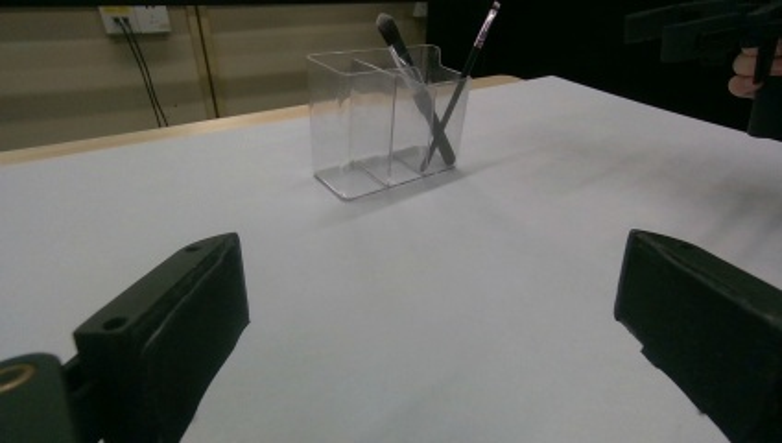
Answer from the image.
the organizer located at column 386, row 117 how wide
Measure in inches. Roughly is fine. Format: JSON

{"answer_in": 5}

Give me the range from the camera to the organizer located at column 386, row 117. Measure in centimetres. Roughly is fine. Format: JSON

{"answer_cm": 30}

